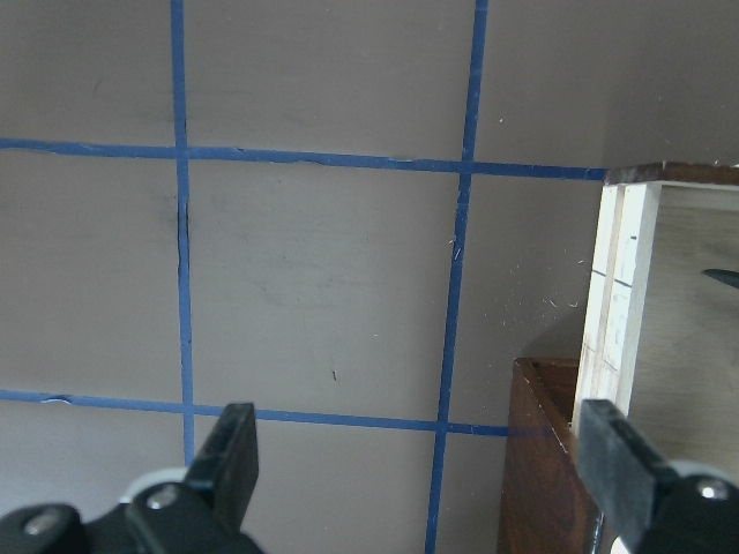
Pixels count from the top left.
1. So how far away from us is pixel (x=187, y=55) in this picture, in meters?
0.435 meters
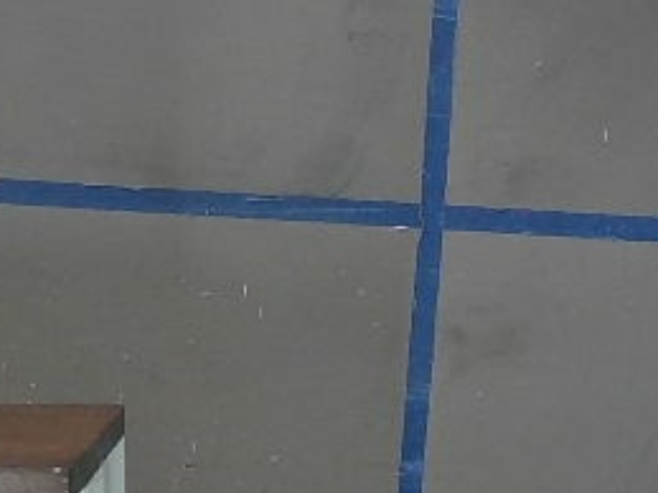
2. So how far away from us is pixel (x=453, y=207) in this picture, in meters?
0.469 meters
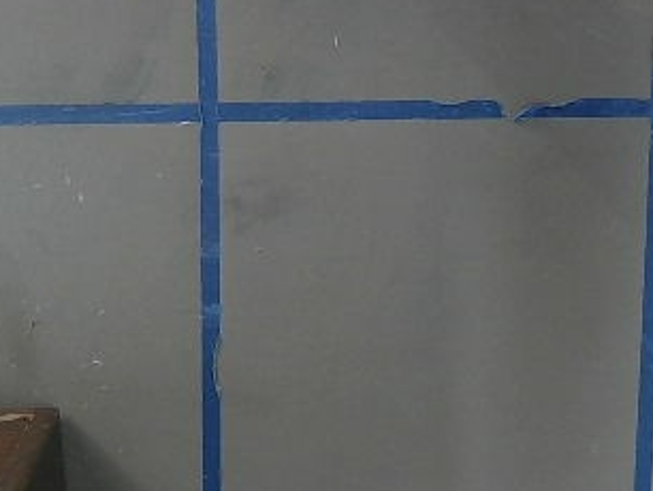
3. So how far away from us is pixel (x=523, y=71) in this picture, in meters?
0.521 meters
